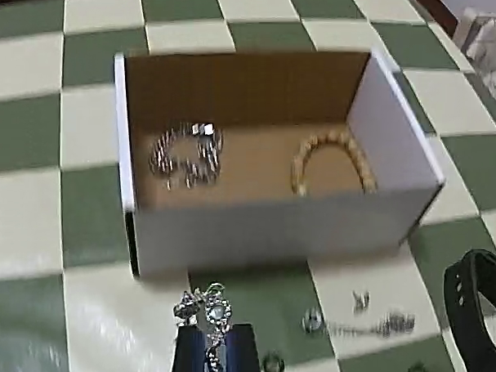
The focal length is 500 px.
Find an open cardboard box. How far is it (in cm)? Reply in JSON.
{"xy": [272, 225], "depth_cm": 26.3}
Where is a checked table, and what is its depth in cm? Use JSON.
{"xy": [10, 159], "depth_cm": 33.0}
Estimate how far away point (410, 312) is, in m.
0.288
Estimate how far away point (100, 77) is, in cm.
38.2
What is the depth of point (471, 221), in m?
0.332
